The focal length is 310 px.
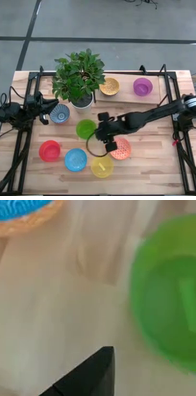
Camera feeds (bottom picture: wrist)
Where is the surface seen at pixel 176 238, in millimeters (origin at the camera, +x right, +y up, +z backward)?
(65, 49, -251)

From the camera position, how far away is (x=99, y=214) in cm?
26.5

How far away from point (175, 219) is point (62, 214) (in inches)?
3.71

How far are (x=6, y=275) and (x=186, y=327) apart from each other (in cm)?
14.4

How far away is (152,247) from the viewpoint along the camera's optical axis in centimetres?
25.3

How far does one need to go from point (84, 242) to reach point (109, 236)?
0.071ft

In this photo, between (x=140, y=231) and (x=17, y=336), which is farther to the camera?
(x=140, y=231)

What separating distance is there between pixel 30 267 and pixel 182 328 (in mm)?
127

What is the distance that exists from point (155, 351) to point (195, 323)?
1.64 inches

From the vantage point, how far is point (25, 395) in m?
0.218

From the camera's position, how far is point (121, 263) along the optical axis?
25.5 centimetres

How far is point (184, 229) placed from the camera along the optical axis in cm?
24.7

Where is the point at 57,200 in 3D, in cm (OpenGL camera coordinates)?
(-2.5, 6.1, -20.5)

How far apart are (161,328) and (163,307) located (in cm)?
1.8

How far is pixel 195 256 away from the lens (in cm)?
26.2

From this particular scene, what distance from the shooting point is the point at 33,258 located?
0.812 ft

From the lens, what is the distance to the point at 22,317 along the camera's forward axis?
23.3 cm

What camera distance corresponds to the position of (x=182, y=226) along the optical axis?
24.6cm

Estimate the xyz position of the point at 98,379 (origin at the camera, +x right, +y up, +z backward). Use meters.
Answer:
(0.000, -0.020, -0.078)
